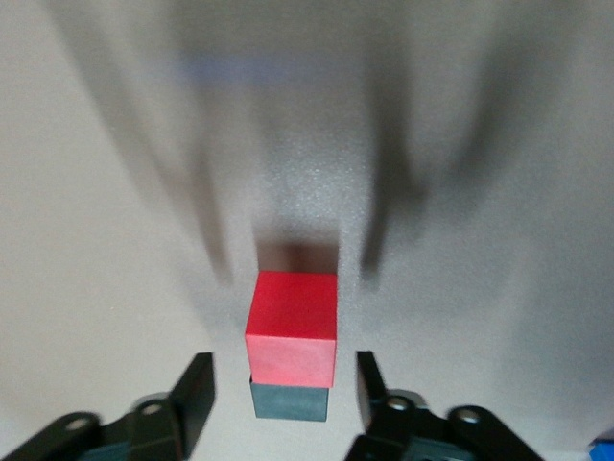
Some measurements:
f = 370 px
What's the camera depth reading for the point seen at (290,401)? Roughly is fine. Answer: 170 mm
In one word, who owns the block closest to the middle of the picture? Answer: Unknown
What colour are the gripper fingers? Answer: The gripper fingers are mainly black.
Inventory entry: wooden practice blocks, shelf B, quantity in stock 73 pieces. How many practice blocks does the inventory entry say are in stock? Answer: The entry says 73 pieces are in stock.
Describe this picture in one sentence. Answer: Two gripper fingers reach in from the bottom of the view on either side of a pair of blocks on a plain, pale surface marked with shadows.
